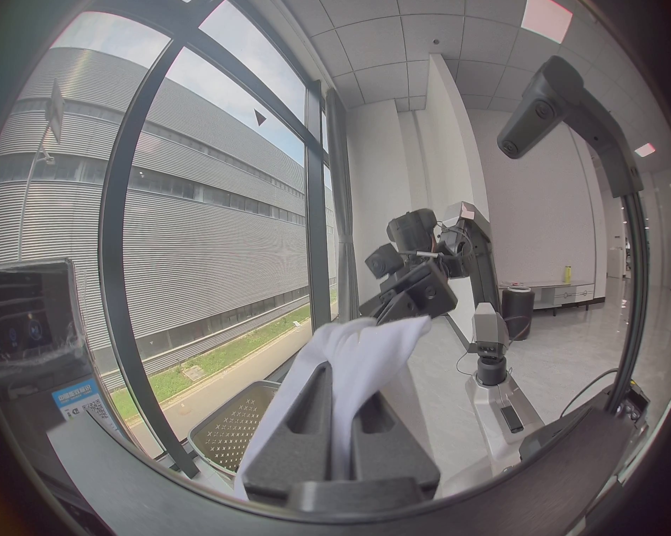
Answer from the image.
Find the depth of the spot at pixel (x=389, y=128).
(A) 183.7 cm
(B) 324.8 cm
A
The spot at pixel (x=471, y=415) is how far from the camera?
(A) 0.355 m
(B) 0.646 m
B
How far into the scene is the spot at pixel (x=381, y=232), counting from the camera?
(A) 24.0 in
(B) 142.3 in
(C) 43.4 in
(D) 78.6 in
D
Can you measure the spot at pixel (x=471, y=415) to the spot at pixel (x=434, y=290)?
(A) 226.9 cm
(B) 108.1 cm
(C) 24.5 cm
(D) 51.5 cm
B
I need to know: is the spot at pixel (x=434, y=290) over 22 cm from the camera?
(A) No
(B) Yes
A
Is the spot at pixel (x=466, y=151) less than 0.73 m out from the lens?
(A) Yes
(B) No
B
